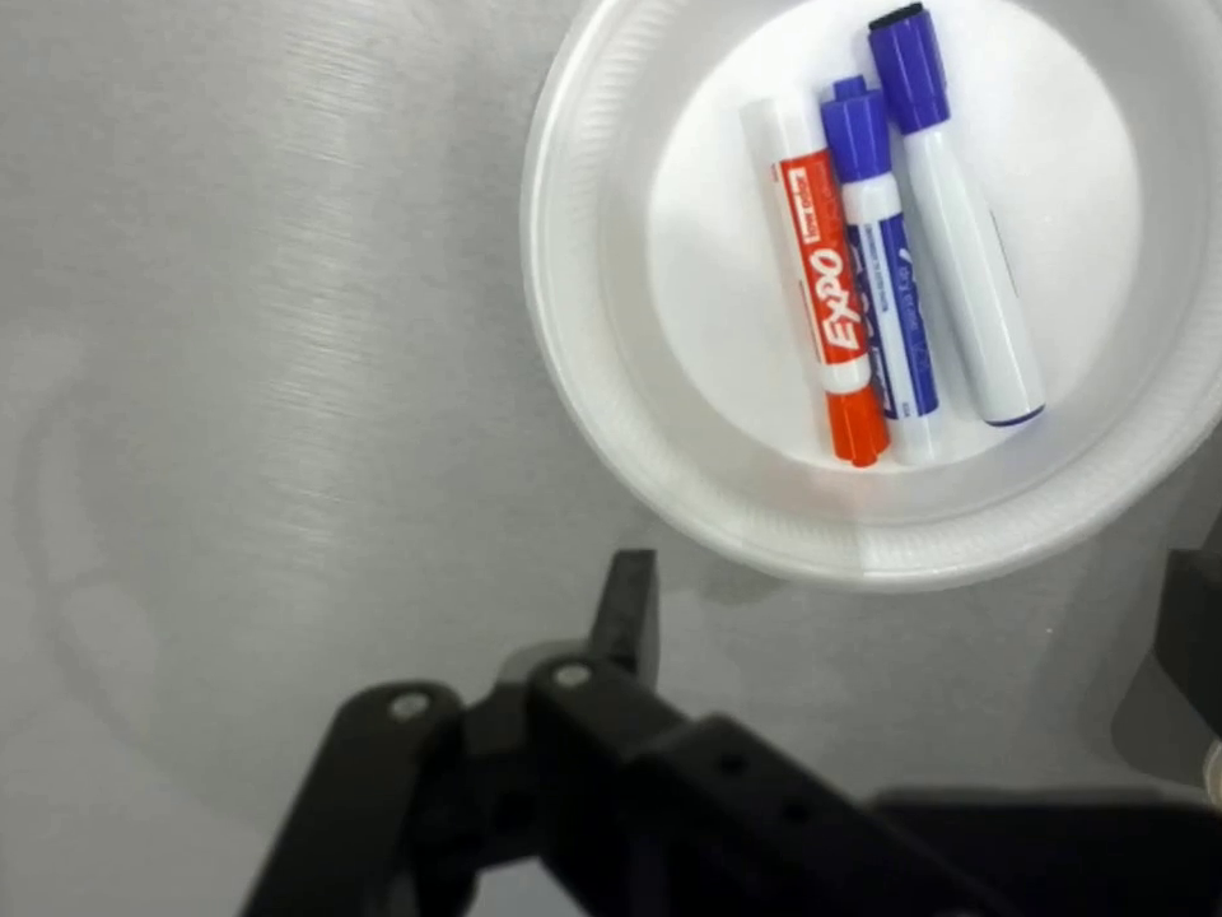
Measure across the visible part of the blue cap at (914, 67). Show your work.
True size ≈ 1.7 cm
Edge pixels: (880, 78), (941, 60)
Size in pixels = √((941 - 880)² + (78 - 60)²) = 64 px
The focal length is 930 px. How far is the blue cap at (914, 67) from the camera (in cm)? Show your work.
Depth = focal length · true size / size in pixels = 930 · 1.7 / 64 = 24.7 cm
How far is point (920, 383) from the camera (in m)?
0.295
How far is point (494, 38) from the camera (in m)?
0.279
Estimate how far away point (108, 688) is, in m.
0.383
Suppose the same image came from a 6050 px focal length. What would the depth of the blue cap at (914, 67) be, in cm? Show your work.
Depth = focal length · true size / size in pixels = 6050 · 1.7 / 64 = 160.7 cm
